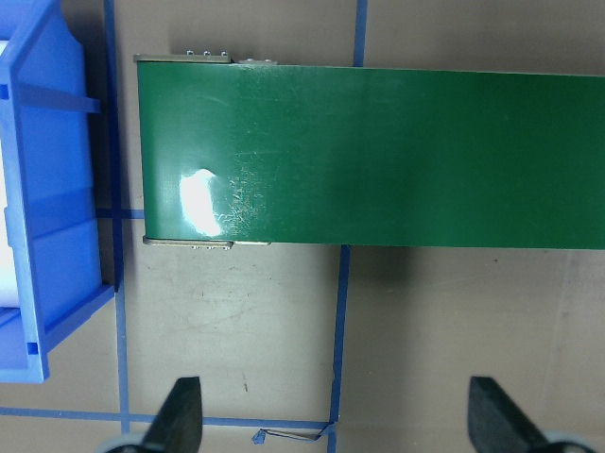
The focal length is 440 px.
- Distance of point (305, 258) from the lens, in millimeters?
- 465 millimeters
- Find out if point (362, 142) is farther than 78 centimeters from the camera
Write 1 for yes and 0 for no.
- 0
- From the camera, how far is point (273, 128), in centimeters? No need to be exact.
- 37 centimeters
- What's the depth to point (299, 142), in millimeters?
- 373 millimeters
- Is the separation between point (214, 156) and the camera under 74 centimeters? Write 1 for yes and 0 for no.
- 1
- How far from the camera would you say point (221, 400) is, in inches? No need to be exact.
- 20 inches
